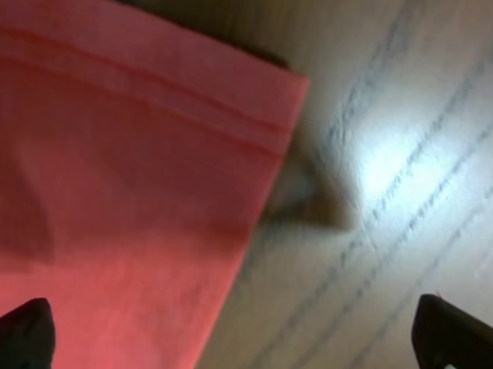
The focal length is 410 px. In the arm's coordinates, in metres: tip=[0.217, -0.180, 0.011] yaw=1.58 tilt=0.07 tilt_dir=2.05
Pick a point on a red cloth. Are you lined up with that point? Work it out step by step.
Red cloth: pixel (63, 134)
Where the gripper would land: (225, 269)
Offset right in the image ~ -0.039 m
Offset up in the image ~ 0.041 m
Image right, in the arm's axes = (cos(yaw), sin(yaw)) = (cos(1.58), sin(1.58)) = (-0.009, 1.000)
Image up, in the arm's axes = (-sin(yaw), cos(yaw)) = (-1.000, -0.009)
Move = offset right * image right + offset up * image up = -0.039 * (-0.009, 1.000) + 0.041 * (-1.000, -0.009) = (-0.041, -0.039) m
Goal = tip + move = (0.217, -0.180) + (-0.041, -0.039) = (0.176, -0.219) m
Distance to move = sqrt((-0.041)**2 + (-0.039)**2) = 0.057 m
Lined up (within 0.02 m)? 0.057 >= 0.02, so no
